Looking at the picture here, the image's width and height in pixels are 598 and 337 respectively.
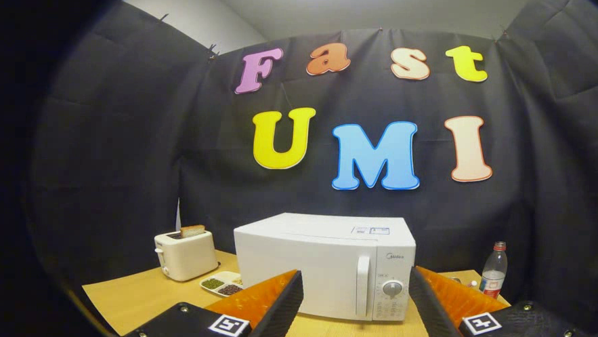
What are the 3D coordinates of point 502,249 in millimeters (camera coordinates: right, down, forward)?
(414, 194, 288)

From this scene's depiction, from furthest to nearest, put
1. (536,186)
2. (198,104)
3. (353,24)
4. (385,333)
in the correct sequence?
(353,24)
(198,104)
(536,186)
(385,333)

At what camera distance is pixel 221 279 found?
618 millimetres

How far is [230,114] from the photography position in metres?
1.105

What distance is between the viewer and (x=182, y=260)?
22.93 inches

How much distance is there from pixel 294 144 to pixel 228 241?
59.2 centimetres

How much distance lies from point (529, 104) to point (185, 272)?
1.471 m

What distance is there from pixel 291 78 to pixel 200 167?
67.7 cm

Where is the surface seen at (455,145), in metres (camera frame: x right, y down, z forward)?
(0.560, -0.110, 0.661)

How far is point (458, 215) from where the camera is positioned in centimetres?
60.0

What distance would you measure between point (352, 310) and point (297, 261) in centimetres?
16.8

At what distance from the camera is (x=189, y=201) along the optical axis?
1.061 m

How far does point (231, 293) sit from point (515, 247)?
96.8 cm

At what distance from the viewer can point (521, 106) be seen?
0.534 metres

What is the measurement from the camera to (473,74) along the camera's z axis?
69.0cm

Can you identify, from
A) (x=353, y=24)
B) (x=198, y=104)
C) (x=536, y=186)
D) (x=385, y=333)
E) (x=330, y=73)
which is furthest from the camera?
(x=353, y=24)

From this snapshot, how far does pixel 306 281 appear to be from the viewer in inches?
15.77

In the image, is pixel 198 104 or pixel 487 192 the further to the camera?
pixel 198 104

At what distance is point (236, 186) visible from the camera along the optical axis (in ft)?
3.295

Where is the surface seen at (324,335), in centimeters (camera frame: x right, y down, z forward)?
(2.2, 38.7, 32.8)

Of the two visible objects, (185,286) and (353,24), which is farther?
(353,24)

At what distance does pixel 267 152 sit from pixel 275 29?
2.389 meters

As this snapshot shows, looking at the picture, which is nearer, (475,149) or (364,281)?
(364,281)
